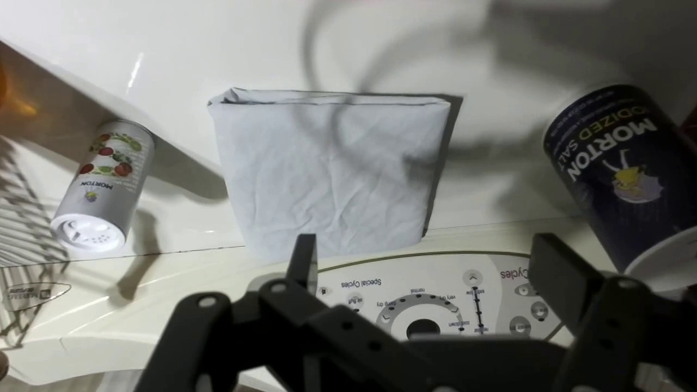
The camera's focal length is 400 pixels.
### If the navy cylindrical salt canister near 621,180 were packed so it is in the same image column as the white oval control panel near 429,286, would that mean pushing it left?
Yes.

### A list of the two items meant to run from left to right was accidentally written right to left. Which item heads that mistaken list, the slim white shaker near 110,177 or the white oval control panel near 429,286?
The white oval control panel.

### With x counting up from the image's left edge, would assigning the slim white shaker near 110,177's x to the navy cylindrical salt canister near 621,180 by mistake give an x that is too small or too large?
Too small.

